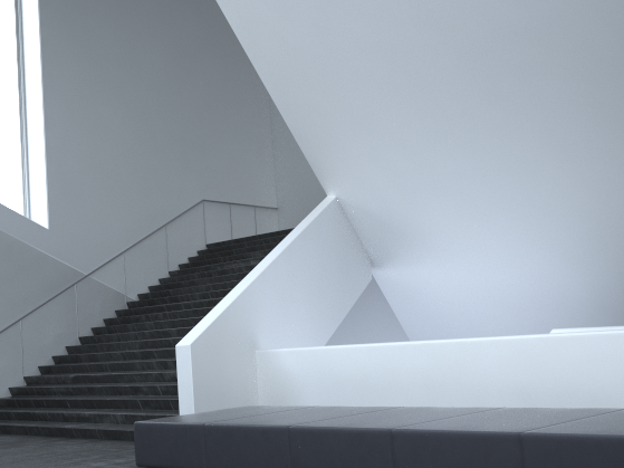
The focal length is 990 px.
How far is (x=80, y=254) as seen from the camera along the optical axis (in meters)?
20.6

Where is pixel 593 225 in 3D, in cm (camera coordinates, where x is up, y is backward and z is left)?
(13, -1416, -403)

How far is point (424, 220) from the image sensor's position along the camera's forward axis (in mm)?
16983

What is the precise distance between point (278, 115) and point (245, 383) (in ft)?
47.0

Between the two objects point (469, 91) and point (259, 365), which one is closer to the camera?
point (469, 91)

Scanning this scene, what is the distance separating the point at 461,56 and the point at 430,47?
0.46 meters

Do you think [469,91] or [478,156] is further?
[478,156]

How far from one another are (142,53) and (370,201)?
8.25 meters

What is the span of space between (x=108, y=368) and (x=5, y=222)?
3758 millimetres

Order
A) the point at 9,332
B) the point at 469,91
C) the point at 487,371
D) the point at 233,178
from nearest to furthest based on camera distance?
the point at 487,371, the point at 469,91, the point at 9,332, the point at 233,178

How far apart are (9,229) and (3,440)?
5.11 meters

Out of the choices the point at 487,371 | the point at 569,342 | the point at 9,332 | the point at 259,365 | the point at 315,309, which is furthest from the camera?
the point at 9,332

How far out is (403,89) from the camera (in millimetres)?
14057

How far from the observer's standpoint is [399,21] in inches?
505

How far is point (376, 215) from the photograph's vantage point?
703 inches

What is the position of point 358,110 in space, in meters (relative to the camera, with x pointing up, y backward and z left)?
(1.91, -15.21, -0.72)

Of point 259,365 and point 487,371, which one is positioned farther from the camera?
point 259,365

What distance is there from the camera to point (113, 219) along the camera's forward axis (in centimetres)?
2157

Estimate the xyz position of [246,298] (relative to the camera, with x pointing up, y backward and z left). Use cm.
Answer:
(-93, -1434, 95)

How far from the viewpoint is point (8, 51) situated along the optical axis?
799 inches

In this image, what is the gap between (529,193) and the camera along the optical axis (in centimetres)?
1442

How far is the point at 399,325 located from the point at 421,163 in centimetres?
917

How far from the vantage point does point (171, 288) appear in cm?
2172
